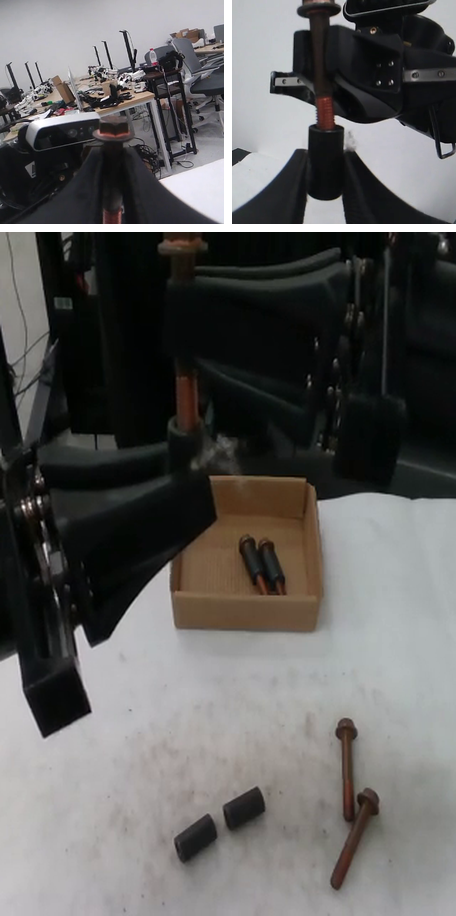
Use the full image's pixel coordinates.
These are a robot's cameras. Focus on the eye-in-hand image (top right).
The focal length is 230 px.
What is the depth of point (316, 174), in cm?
10.4
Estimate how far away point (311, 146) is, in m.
0.107
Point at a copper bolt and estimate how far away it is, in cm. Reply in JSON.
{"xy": [320, 70], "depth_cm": 10.2}
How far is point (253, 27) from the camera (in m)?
0.711
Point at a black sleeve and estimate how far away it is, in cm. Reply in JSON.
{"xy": [327, 161], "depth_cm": 10.3}
